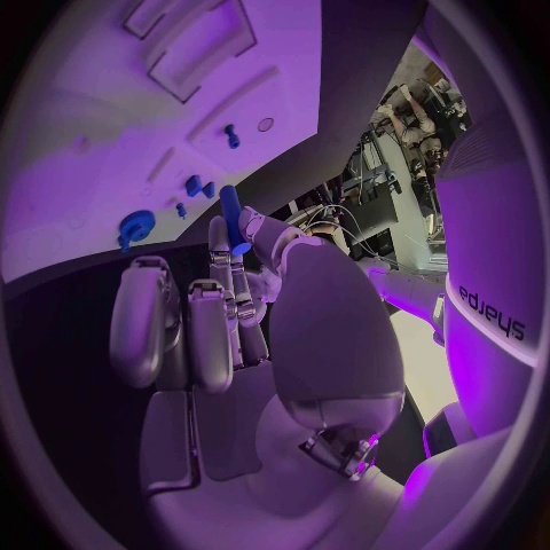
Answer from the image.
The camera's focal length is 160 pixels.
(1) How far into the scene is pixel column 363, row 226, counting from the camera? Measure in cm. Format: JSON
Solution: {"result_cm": 127.6}
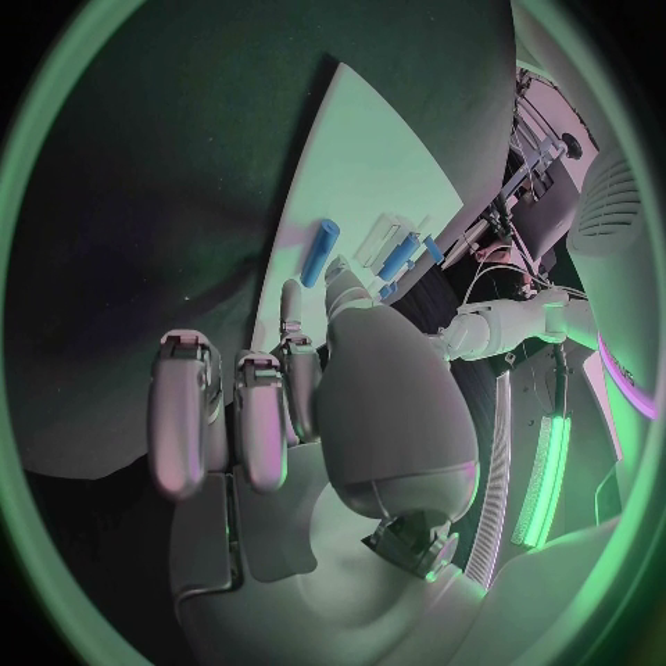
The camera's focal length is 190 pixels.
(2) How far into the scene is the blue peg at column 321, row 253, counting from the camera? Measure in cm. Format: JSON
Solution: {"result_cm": 12.8}
